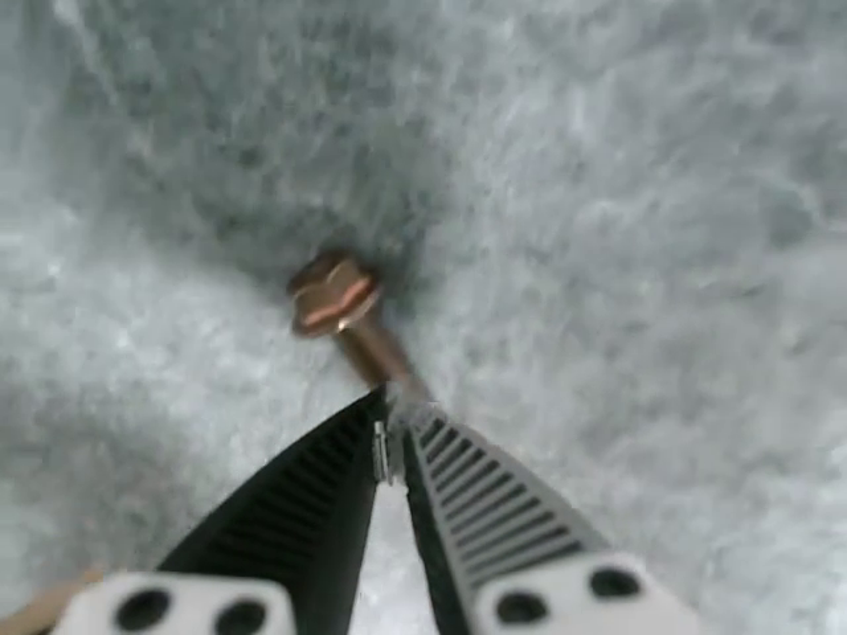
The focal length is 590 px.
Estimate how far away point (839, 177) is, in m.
0.119
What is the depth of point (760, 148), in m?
0.117
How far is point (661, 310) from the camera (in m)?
0.130
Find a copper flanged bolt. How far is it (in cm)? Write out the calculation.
Position in the image: (336, 294)
Edge pixels: (315, 258), (372, 386)
Size in pixels = √((372 − 315)² + (386 − 258)²) = 140 px
Real size ≈ 3.0 cm
Distance = focal length × real size / size in pixels = 590 × 3.0 / 140 = 12.6 cm
